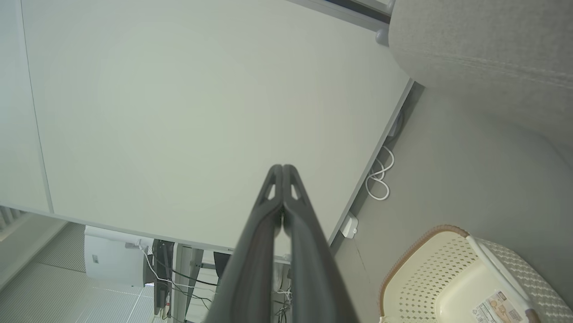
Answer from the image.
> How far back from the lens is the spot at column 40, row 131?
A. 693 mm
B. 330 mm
A
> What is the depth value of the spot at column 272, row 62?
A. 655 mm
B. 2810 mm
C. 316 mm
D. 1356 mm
A
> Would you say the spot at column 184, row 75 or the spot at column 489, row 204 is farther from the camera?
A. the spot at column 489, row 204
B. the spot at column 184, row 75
B
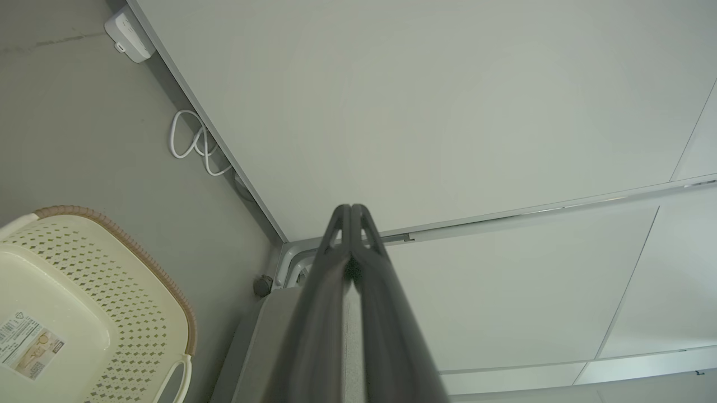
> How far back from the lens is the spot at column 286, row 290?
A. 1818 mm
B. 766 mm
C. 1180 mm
B
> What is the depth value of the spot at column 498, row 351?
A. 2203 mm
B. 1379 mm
B
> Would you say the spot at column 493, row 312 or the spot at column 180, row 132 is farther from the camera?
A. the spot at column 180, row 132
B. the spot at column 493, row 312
B
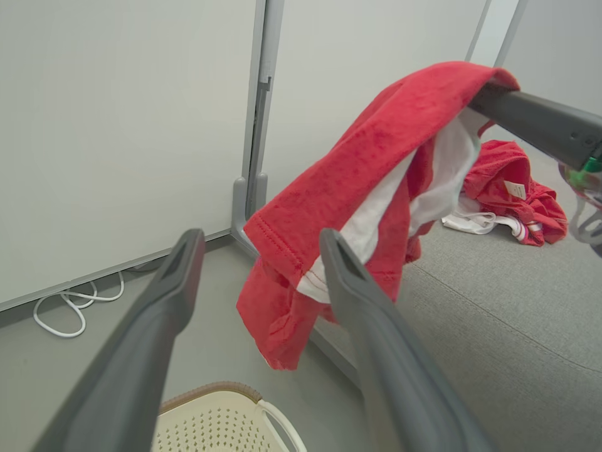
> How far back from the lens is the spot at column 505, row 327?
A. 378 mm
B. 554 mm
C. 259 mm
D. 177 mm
A
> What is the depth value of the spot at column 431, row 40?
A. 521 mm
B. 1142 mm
B
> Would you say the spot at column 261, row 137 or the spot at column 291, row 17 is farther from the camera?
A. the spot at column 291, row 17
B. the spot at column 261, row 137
B
